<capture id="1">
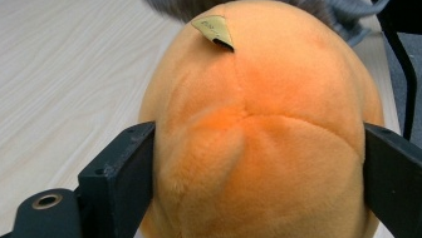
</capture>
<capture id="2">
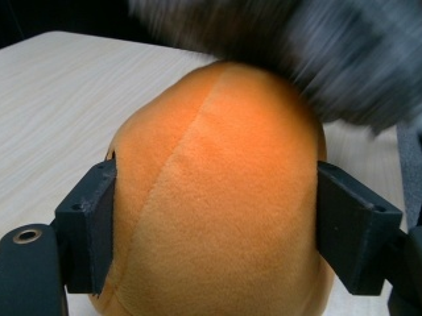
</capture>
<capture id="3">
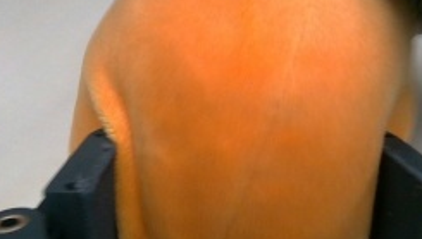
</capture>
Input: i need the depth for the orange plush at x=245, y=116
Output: 2.8 inches
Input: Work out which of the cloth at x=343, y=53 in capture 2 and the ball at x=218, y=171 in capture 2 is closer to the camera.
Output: the ball
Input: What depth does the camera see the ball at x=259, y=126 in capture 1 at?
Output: 2.6 inches
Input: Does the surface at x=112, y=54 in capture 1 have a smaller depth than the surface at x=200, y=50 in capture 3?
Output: no
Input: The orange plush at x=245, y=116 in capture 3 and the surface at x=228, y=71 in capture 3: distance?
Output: 0.4 inches
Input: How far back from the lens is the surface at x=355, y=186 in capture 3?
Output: 3.0 inches
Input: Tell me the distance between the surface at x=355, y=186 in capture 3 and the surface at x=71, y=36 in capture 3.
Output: 13.3 inches
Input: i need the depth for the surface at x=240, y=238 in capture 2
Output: 2.9 inches
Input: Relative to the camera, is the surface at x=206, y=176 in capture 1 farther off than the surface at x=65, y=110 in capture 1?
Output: no
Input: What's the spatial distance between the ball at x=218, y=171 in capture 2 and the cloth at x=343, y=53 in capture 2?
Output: 2.8 inches
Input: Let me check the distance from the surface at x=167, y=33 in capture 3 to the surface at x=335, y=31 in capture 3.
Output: 1.3 inches
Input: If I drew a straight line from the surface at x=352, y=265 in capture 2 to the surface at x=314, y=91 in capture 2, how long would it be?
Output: 2.2 inches
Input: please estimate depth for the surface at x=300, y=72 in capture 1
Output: 2.9 inches
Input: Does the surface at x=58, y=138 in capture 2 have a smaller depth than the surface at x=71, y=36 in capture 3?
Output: yes
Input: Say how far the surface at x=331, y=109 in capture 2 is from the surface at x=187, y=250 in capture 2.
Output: 2.7 inches
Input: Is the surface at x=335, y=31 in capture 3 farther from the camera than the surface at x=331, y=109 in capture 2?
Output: no
